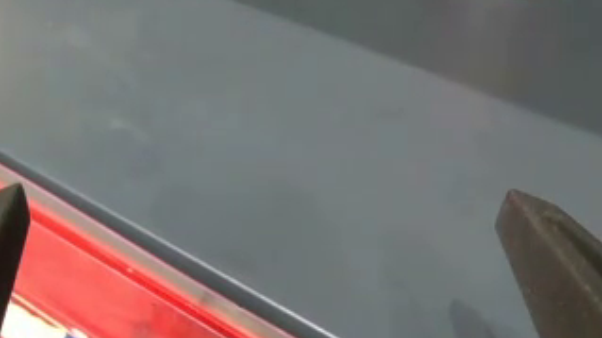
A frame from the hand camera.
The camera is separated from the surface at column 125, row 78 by 27.7 centimeters.
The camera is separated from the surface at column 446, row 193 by 25.7 centimeters.
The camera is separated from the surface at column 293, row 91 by 28.5 centimeters.
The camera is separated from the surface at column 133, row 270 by 21.7 centimeters.
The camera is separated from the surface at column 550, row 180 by 27.0 centimeters.
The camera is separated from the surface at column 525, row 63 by 32.5 centimeters.
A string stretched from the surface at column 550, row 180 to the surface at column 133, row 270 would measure 17.4 centimeters.
